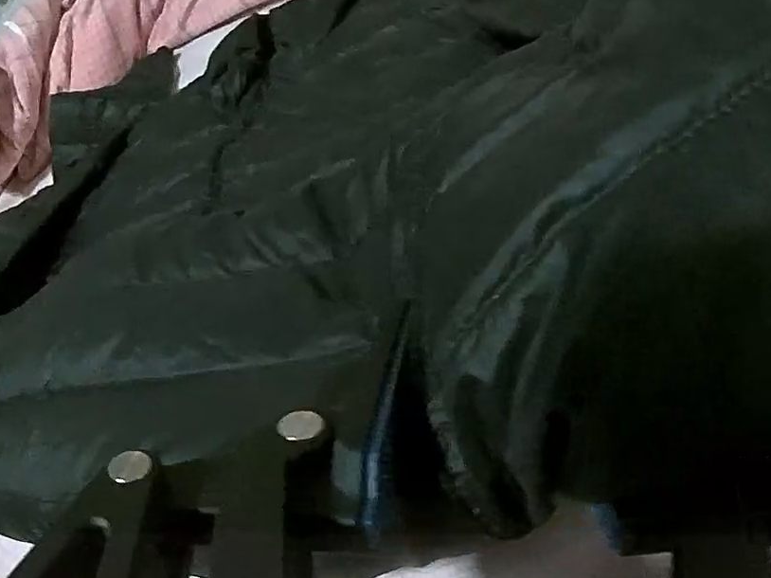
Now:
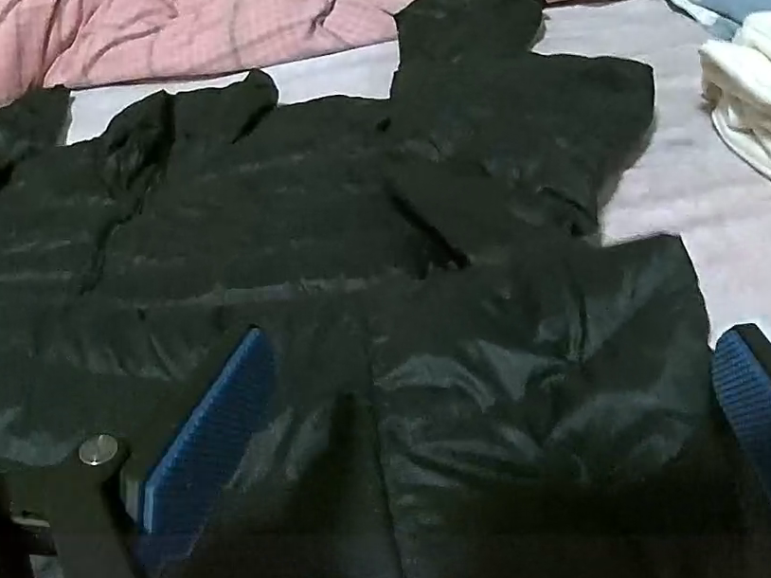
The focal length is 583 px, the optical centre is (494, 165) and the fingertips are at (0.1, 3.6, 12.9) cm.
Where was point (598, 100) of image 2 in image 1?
out of view
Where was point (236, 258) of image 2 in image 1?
[343, 135]
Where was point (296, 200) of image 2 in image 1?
[395, 66]
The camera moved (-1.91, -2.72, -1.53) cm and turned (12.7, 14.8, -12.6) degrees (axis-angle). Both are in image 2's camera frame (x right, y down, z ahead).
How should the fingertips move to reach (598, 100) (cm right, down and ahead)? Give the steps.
In image 1: out of view, so can't triangulate
Estimated depth ~ 34.8 cm
Right of the camera = (x - centre x) * depth / focal length = (598 - 494) * 34.8 / 583 = 6.2 cm
Down from the camera = (y - centre y) * depth / focal length = (100 - 165) * 34.8 / 583 = -3.9 cm
From the fingertips = (right, down, depth) - fingertips = (6.2, -3.9, 34.8) - (0.1, 3.6, 12.9) = (6.1, -7.5, 21.9) cm
Would the fingertips close on that exact spot? no
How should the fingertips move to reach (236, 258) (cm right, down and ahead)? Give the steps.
In image 1: (343, 135)
Lens distortion: too large to triangulate
Estimated depth ~ 27.2 cm
Right of the camera ~ -13.0 cm
Down from the camera ~ 4.7 cm
From the fingertips = (right, down, depth) - fingertips = (-13.0, 4.7, 27.2) - (0.1, 3.6, 12.9) = (-13.1, 1.1, 14.3) cm
Would the fingertips close on that exact spot? no
